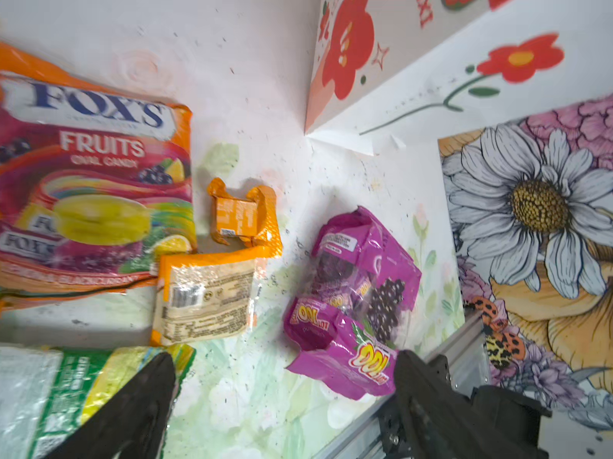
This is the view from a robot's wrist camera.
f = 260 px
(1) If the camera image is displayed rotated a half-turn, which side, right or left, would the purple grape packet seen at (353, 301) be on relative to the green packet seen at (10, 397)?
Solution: left
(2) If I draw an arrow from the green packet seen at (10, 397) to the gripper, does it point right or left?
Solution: right
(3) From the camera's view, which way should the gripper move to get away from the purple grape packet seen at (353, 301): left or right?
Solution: left
